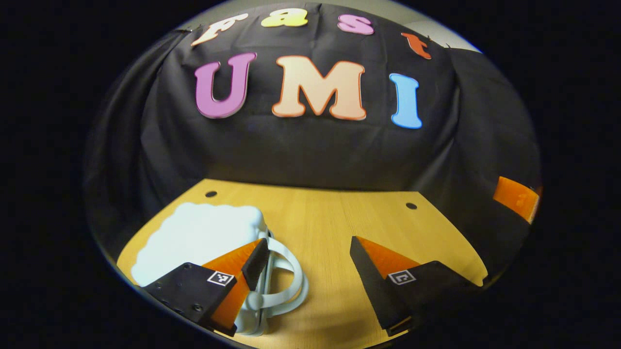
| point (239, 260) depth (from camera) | 9.3 cm |
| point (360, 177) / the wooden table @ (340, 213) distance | 21.9 cm |
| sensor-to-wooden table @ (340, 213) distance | 51.5 cm |
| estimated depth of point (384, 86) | 44.4 cm |
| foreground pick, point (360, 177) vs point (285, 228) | Point (285, 228) |
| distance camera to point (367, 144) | 56.4 cm |
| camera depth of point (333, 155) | 59.4 cm |
